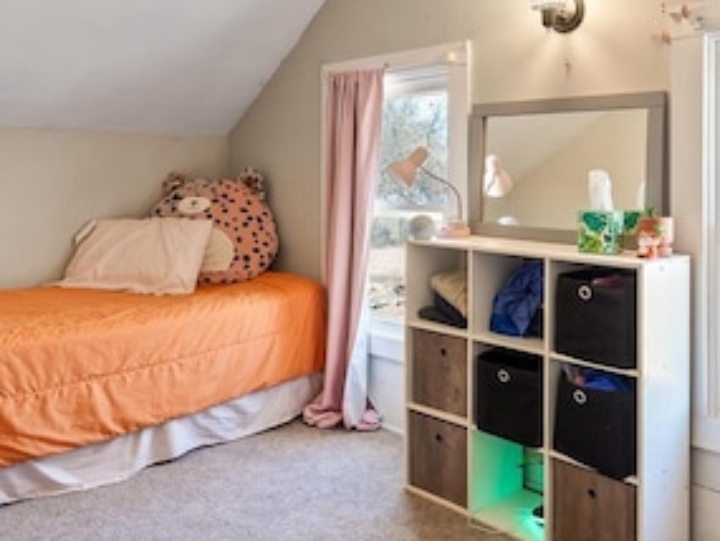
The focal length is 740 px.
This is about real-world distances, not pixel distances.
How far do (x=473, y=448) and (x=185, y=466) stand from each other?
122 cm

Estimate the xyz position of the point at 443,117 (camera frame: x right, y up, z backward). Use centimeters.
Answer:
(38, 70, -327)

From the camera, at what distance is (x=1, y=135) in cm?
357

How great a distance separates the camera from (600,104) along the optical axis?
2556 millimetres

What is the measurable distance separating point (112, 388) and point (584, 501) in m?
1.76

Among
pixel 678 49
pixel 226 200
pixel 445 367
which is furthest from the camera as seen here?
pixel 226 200

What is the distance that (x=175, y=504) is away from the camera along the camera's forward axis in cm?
281

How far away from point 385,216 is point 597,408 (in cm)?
158

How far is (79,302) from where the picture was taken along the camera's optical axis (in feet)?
10.9

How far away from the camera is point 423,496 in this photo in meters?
2.88

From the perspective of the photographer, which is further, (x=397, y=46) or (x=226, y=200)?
(x=226, y=200)

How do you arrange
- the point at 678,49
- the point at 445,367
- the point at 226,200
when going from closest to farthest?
1. the point at 678,49
2. the point at 445,367
3. the point at 226,200

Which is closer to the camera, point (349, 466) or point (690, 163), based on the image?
point (690, 163)

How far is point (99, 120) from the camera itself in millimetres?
3811

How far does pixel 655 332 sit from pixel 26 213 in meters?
2.97

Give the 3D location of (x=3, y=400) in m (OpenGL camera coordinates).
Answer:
(-1.26, -0.44, -2.68)

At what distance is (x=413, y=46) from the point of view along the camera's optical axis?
319 centimetres

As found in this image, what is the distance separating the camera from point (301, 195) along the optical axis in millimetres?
3880

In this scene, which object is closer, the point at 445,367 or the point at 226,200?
the point at 445,367

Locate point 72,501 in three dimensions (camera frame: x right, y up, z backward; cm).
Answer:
(-106, -83, -283)

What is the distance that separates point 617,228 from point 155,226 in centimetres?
232

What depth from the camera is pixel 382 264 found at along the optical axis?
12.1 ft

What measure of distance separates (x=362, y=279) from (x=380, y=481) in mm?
928
